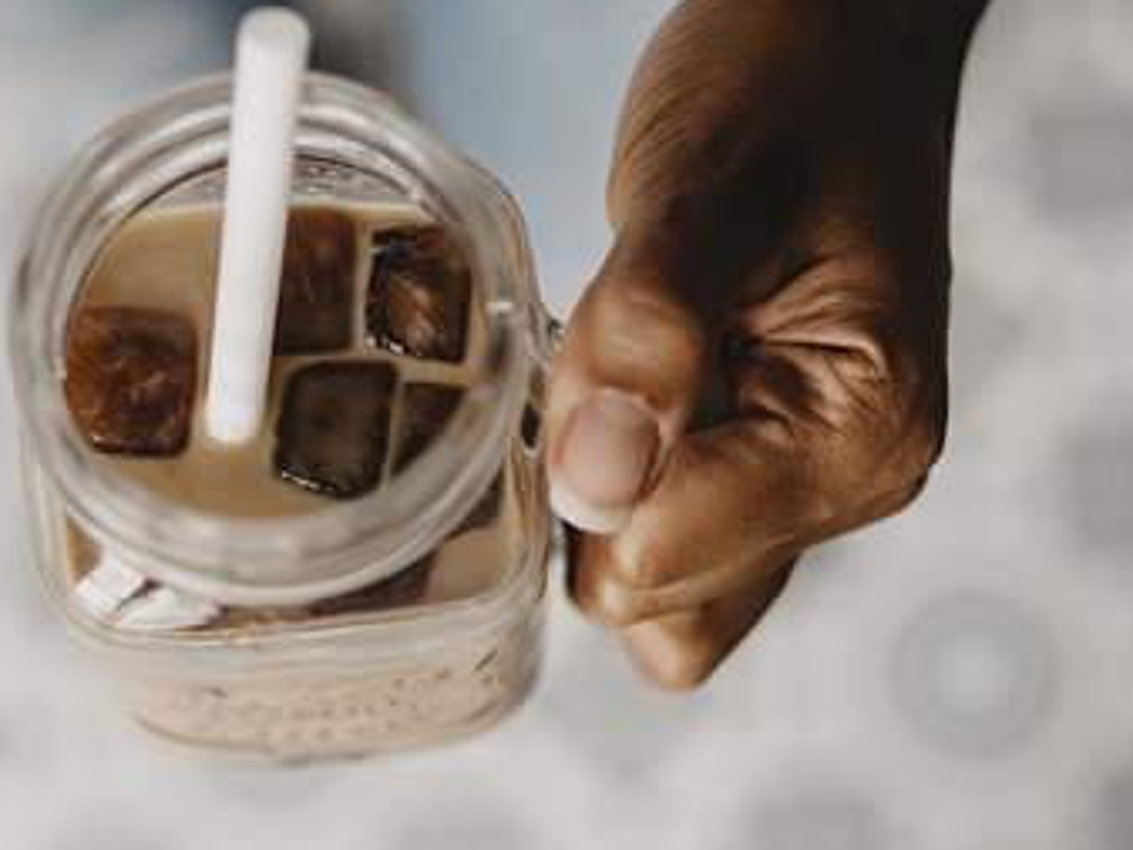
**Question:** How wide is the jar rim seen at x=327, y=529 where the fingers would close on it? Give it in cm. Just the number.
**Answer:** 7.4

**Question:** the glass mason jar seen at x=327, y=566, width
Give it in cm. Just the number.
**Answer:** 7.6

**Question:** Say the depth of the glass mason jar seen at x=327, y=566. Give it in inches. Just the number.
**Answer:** 18.8

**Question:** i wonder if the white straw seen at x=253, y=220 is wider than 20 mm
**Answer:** Nope

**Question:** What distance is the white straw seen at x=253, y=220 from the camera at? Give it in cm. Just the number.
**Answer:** 44.8

